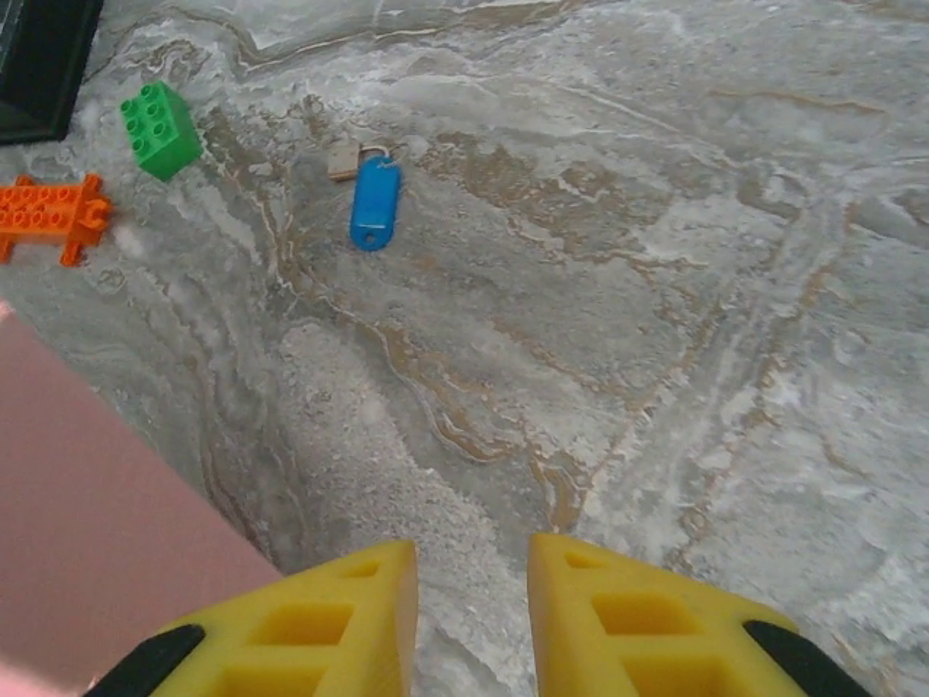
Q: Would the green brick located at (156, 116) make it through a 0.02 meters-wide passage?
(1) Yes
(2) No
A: 2
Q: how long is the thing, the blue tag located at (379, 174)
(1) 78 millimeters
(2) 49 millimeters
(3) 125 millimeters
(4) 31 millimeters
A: 2
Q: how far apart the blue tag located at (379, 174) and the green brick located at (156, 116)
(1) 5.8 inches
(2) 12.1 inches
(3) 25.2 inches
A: 1
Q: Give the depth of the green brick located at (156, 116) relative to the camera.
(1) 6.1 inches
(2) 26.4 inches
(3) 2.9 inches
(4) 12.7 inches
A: 4
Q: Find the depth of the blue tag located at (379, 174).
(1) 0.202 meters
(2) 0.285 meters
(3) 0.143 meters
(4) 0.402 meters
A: 2
